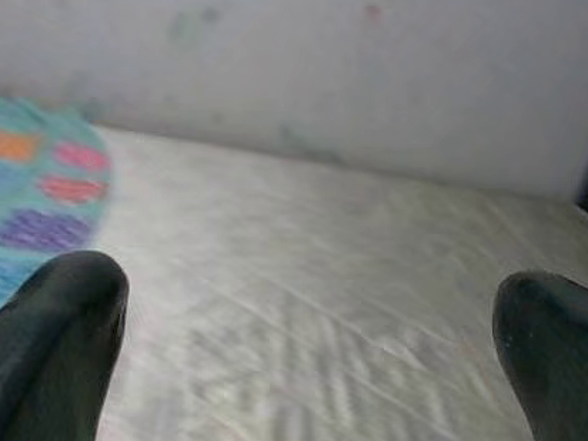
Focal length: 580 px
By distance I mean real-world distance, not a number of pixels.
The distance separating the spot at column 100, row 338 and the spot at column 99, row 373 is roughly 6 millimetres.
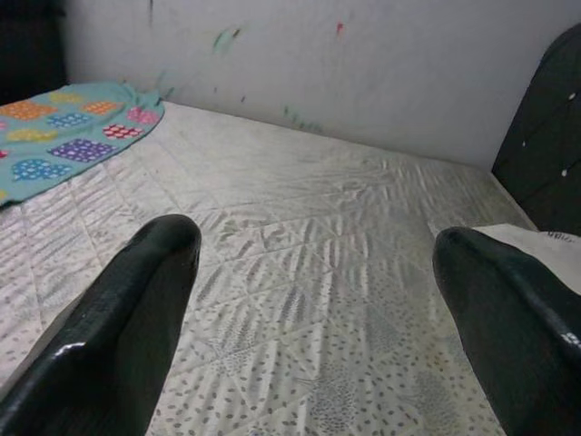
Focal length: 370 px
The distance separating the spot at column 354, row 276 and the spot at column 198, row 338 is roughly 309 millimetres.
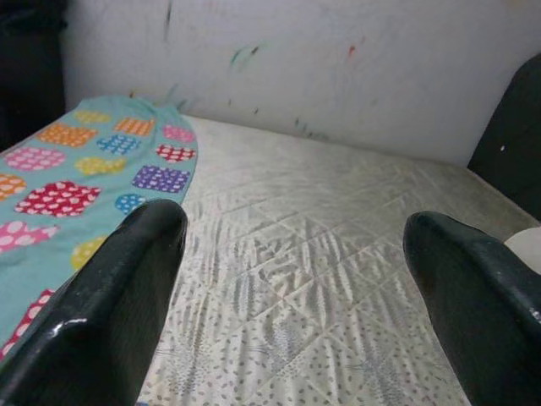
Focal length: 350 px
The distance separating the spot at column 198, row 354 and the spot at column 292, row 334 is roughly 146 millimetres.
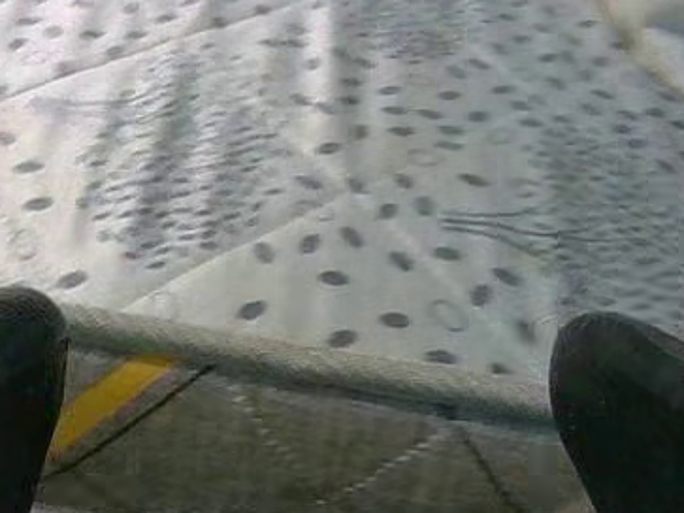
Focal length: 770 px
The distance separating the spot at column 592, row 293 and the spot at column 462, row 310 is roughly 43 millimetres.
